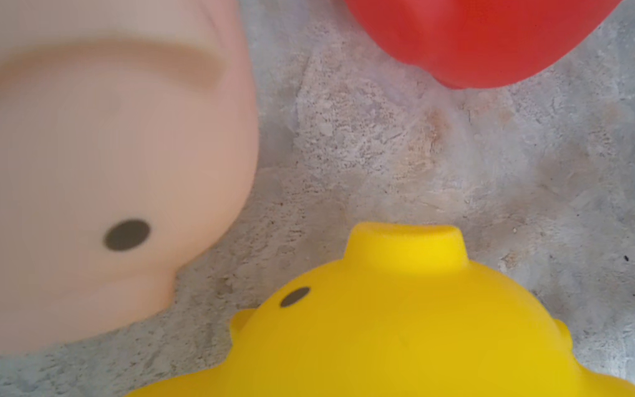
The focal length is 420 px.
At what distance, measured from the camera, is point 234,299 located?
0.153 metres

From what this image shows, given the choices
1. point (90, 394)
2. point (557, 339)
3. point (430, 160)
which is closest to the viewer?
point (557, 339)

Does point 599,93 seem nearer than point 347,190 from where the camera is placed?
No

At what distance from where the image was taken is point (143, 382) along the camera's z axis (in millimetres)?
145

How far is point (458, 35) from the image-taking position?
0.120m

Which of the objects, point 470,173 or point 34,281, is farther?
point 470,173

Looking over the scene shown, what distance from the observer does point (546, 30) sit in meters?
0.113

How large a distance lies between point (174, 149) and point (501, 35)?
0.090 metres

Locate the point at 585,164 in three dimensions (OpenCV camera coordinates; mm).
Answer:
(126, -16, 183)

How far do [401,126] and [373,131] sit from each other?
0.039 feet

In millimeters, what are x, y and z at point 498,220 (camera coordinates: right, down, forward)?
(79, 9, 172)

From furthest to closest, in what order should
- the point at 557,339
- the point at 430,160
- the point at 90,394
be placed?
the point at 430,160, the point at 90,394, the point at 557,339

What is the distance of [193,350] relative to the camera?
14.9 cm

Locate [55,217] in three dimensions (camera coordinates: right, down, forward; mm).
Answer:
(-40, 4, 77)

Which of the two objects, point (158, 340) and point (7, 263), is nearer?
point (7, 263)

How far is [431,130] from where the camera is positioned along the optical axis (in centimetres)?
17.4

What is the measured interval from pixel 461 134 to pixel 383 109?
35 millimetres

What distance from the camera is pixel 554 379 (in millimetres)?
67

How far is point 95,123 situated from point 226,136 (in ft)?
0.065

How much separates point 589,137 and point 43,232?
0.205 m

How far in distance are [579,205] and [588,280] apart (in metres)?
0.034

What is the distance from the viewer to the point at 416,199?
0.553ft

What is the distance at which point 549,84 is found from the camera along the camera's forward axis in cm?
18.6
